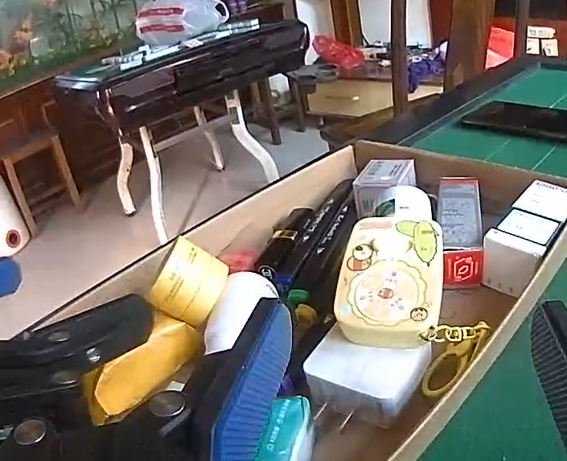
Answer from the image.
- straight-line distance the spot at (31, 247) to the spot at (497, 128) (meters): 2.41
- farther from lens, the spot at (178, 45) or the spot at (411, 265): spot at (178, 45)
- true distance the spot at (383, 25) to the spot at (80, 343) (meters): 2.94
- camera-to-spot at (65, 221) distance (meters): 2.46
- the spot at (31, 247) range from camera (meters): 2.31
